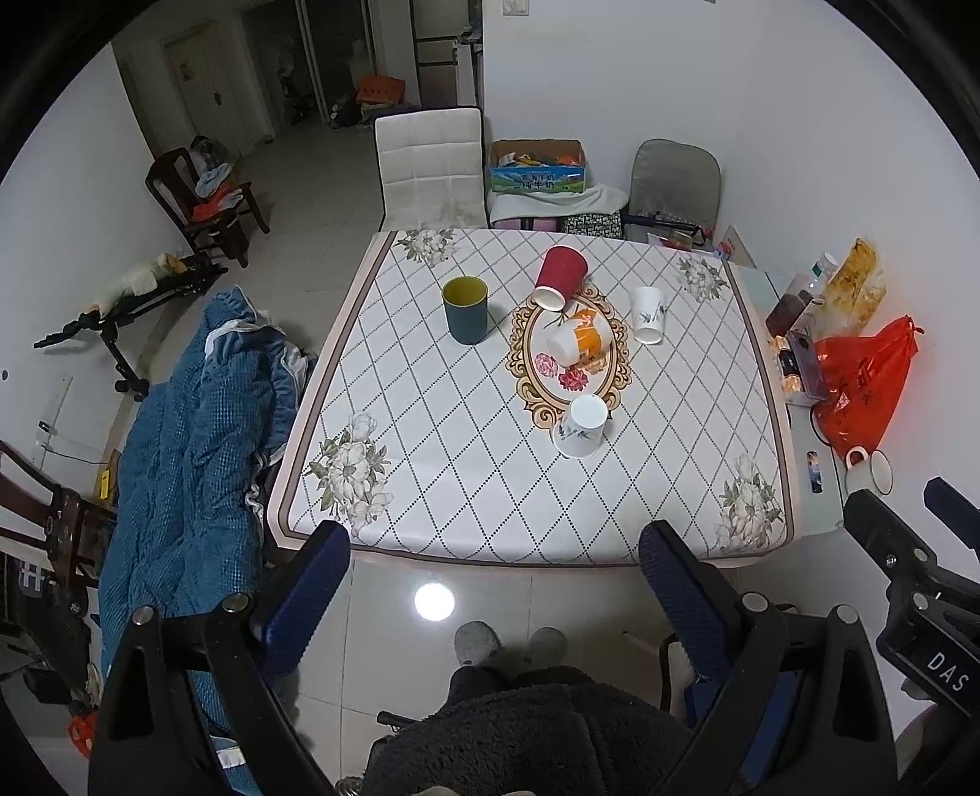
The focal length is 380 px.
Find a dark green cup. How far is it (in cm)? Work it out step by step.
Location: (464, 294)
Edge pixels: (445, 310), (487, 310)
Apparent size = 487 − 445 = 42 px
True size ≈ 6.6 cm
Distance from the camera = focal length × true size / apparent size = 380 × 6.6 / 42 = 59.7 cm
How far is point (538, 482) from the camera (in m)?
0.536
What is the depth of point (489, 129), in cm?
116.1
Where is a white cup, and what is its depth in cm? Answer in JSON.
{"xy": [576, 435], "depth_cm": 50.1}
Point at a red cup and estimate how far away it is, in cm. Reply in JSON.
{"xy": [563, 272], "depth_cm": 64.0}
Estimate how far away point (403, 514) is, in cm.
51.4
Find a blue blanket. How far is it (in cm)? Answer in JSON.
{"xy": [185, 545], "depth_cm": 84.9}
